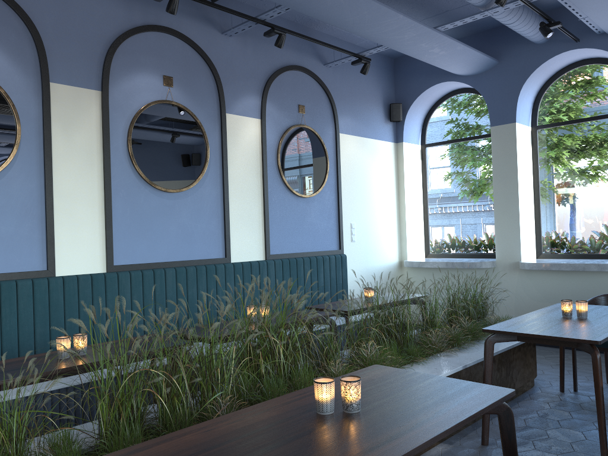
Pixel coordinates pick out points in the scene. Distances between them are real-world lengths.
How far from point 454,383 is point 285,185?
157 inches

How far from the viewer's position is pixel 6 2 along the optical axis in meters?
3.92

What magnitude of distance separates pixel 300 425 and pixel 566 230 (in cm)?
571

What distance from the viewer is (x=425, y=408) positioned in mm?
1943

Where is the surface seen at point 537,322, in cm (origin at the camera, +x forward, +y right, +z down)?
(359, 159, 65)

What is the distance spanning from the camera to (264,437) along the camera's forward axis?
5.63 ft

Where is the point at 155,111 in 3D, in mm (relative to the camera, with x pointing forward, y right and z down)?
(4797, -1350, -1057)

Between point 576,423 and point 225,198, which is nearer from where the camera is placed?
point 576,423

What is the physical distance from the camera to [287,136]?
5.99m

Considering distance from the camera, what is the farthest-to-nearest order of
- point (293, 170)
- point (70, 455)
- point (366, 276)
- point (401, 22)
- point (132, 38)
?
point (366, 276) → point (293, 170) → point (401, 22) → point (132, 38) → point (70, 455)

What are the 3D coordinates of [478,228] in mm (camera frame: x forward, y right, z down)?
(7262, 2412, 12)

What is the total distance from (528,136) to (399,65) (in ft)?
6.78

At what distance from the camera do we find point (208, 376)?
257 centimetres

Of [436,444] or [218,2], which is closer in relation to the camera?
[436,444]

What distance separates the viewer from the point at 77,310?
13.7 feet

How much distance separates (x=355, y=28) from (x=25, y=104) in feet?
9.85

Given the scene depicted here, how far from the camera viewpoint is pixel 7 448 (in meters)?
2.04

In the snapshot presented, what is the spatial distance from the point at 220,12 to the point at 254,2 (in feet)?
1.45

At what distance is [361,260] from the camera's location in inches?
272

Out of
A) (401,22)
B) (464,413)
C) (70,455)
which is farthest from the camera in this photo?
(401,22)

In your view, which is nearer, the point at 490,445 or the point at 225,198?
the point at 490,445

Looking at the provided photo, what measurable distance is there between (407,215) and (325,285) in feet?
6.41

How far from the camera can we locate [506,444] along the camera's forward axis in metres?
2.11
